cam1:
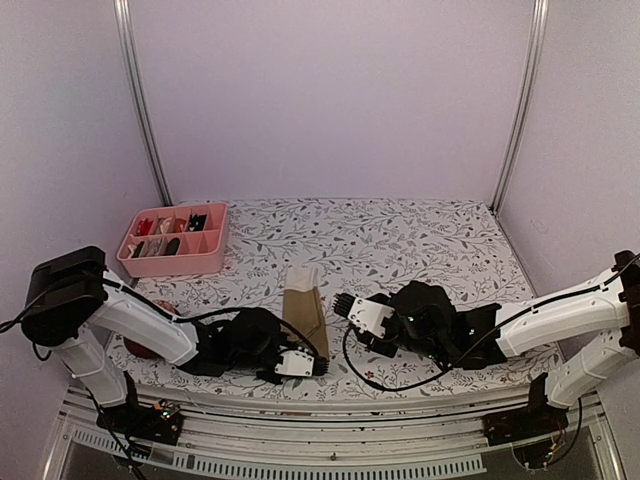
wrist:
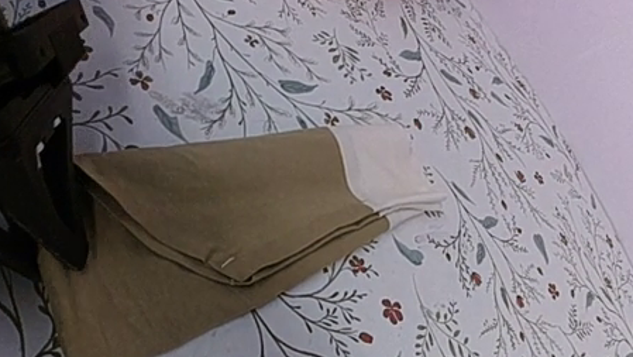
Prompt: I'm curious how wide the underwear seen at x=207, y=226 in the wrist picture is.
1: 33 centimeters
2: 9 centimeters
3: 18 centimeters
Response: 2

